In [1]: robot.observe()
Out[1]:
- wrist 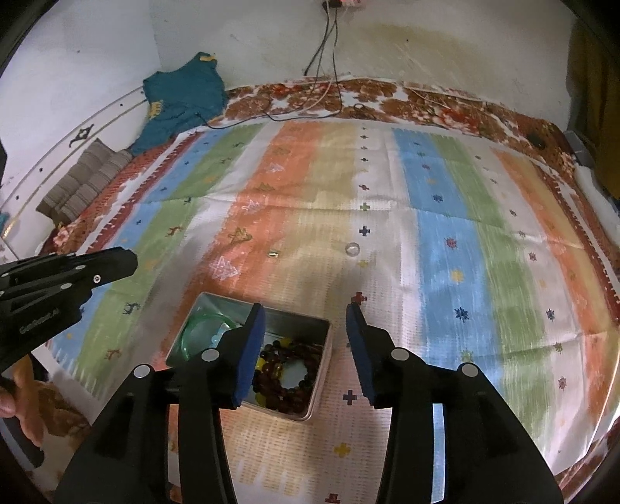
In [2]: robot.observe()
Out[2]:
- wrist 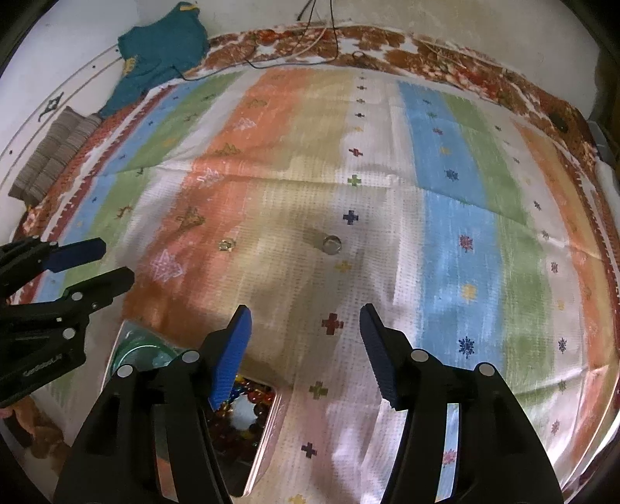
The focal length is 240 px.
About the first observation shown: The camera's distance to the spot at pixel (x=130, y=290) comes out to 30.4 centimetres.
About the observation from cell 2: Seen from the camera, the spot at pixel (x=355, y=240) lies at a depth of 24.1 centimetres.
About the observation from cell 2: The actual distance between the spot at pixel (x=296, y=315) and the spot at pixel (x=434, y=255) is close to 15.6 centimetres.
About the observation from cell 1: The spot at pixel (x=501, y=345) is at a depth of 21.3 centimetres.
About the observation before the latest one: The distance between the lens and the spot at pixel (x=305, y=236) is 35.6 centimetres.
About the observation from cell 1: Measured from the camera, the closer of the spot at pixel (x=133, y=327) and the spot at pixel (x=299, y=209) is the spot at pixel (x=133, y=327).
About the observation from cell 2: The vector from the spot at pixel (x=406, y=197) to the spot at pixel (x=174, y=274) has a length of 27.7 centimetres.
